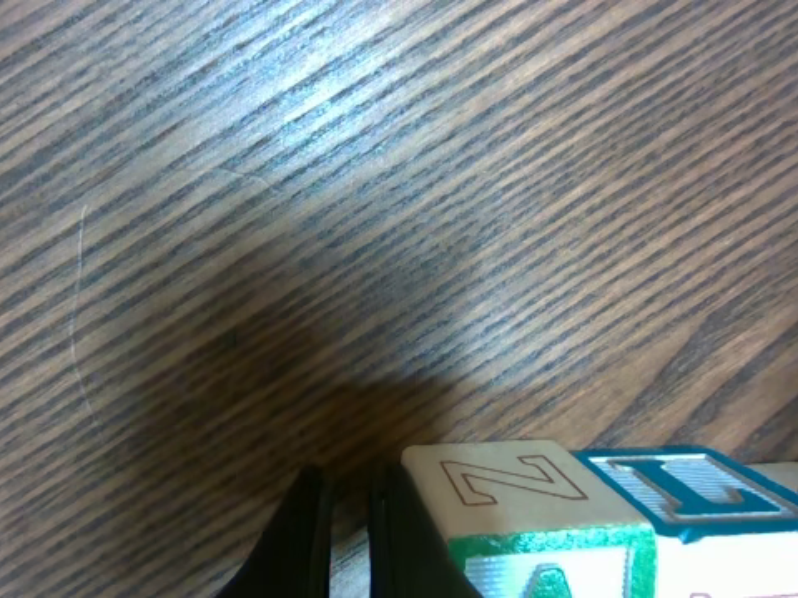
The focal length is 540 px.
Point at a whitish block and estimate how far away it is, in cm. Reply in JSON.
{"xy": [547, 539], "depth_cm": 7.1}
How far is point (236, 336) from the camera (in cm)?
9.5
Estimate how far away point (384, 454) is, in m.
0.099
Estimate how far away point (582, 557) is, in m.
0.071
